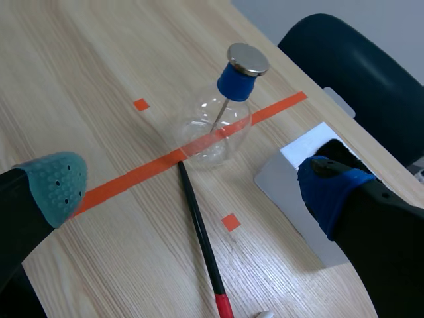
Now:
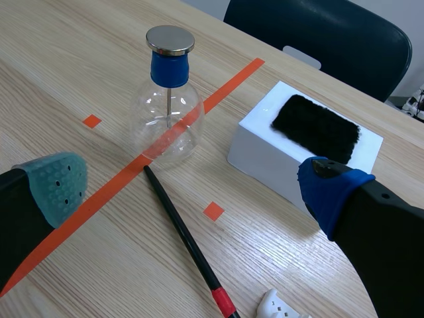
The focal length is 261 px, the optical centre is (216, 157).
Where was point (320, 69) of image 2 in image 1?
[354, 118]
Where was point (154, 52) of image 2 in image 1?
[231, 64]
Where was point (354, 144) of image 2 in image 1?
hidden
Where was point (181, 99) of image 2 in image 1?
[235, 112]
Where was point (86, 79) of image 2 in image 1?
[144, 64]
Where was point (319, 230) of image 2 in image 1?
[320, 269]
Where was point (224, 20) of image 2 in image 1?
[279, 46]
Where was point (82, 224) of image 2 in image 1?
[111, 198]
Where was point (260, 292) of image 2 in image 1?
[255, 310]
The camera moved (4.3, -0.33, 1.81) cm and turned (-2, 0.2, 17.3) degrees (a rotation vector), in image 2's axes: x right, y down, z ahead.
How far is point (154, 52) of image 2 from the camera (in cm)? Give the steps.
Match in image 1: (231, 64)
Lens distortion: small
Without the rotation = (231, 64) rotated by (2, -0.2, -17.3) degrees = (200, 54)
Parallax in x = 200 - 154 = 46 px
Pixels from centre = 200 - 216 = -16 px
Depth = (focal length × move right - pixels from centre × move ahead) / parallax = (261 × 4.3 - (-16) × 1.81) / 46 = (1122.3 - (-28.96)) / 46 = 1151.26 / 46 = 25.0 cm
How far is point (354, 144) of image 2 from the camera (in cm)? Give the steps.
Match in image 1: hidden, so can't triangulate
Depth by eye ≈ 30.0 cm
